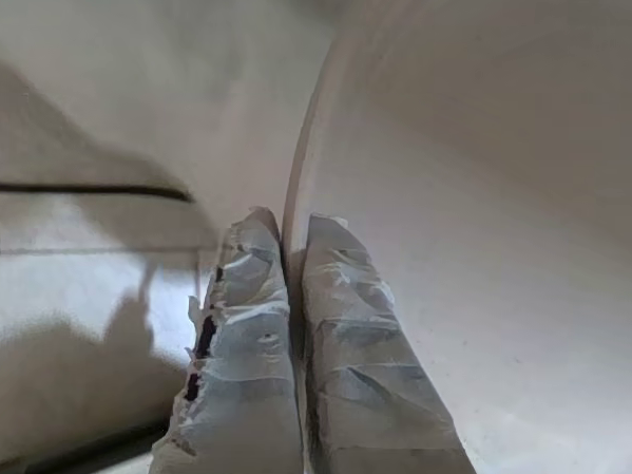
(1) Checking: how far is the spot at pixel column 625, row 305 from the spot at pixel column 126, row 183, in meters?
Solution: Looks like 0.504 m.
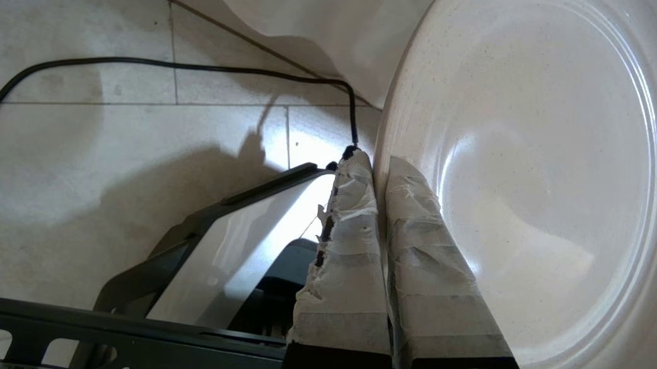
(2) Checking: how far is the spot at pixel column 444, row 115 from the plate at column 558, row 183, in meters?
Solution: Looks like 0.068 m.
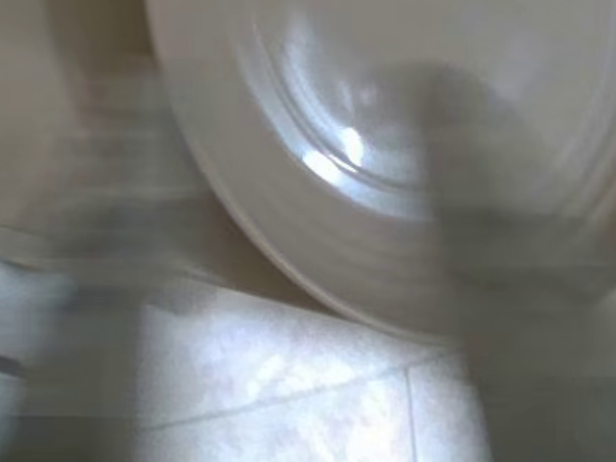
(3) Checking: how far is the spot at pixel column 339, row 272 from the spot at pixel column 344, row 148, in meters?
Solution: Looks like 0.038 m.
